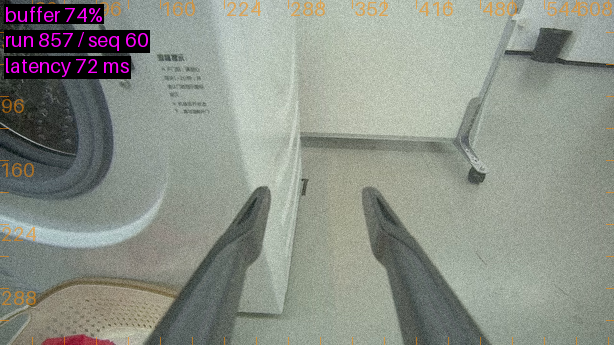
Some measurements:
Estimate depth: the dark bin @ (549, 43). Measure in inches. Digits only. 79.3
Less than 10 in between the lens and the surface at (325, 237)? No
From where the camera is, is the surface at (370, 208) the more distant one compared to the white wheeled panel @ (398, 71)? No
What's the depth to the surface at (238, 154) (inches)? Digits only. 8.0
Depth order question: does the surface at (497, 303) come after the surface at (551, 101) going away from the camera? No
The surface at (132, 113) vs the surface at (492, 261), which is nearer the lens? surface at (132, 113)
